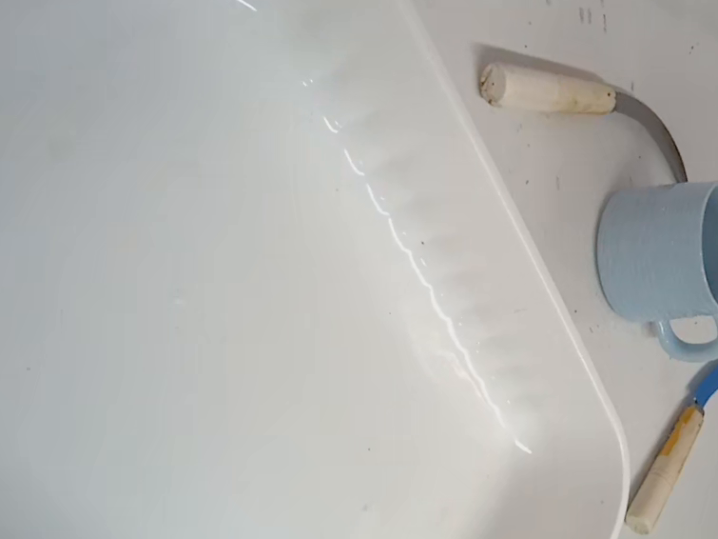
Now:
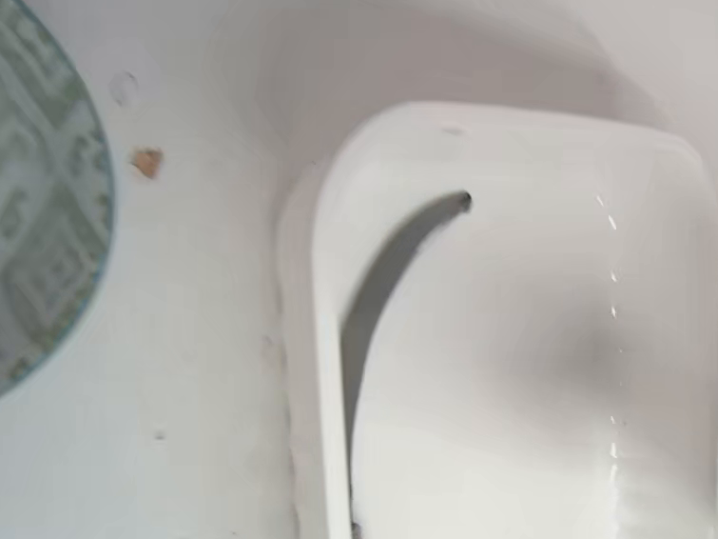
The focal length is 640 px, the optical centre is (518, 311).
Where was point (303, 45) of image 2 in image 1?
out of view
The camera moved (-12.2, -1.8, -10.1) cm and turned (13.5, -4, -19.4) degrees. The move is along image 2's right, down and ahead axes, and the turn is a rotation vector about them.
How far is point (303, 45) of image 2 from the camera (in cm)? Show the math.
Match in image 1: out of view, so can't triangulate
Depth ≈ 27.1 cm
